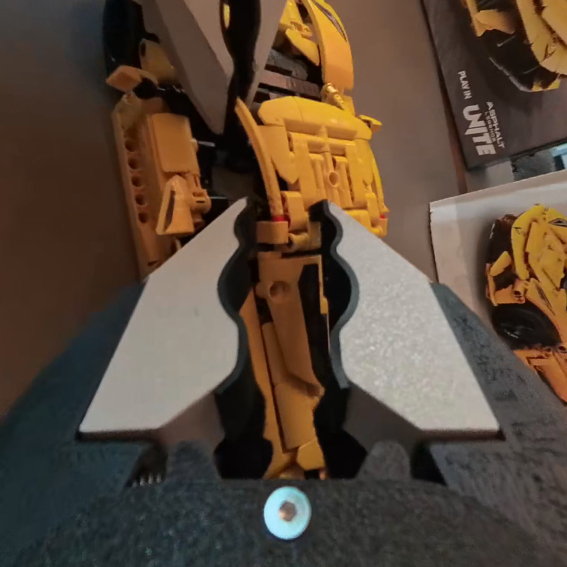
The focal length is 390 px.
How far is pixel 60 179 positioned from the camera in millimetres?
158

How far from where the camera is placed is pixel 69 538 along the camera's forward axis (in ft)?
0.169

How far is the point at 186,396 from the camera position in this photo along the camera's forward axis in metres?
0.071

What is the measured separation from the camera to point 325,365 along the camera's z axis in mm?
150

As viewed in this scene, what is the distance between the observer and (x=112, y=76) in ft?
0.449

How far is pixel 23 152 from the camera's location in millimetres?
150

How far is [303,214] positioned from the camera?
0.144m

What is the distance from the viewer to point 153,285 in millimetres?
95

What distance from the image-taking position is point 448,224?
33.6 centimetres

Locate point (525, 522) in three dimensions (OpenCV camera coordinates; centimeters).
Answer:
(3.3, 3.2, 5.4)

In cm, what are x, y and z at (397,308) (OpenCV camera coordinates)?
(2.6, 0.5, 8.7)

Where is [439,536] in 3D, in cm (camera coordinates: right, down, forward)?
(1.9, 3.1, 5.0)
